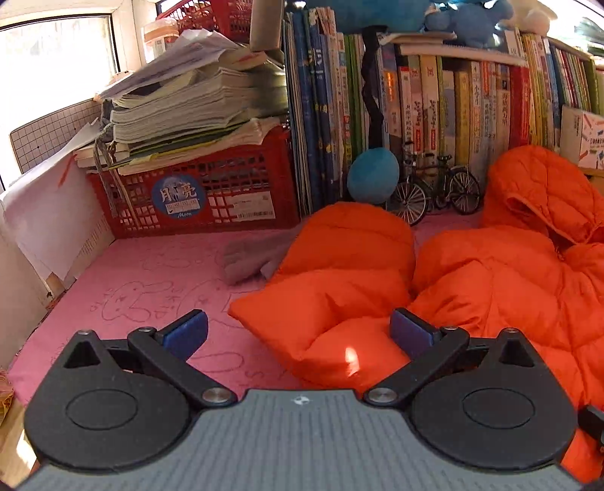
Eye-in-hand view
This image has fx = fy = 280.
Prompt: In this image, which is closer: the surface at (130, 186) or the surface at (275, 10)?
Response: the surface at (275, 10)

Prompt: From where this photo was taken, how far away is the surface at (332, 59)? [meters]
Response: approx. 0.292 metres

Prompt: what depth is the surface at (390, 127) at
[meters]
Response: approx. 0.357 metres

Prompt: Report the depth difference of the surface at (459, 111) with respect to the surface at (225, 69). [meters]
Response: approx. 0.080 metres

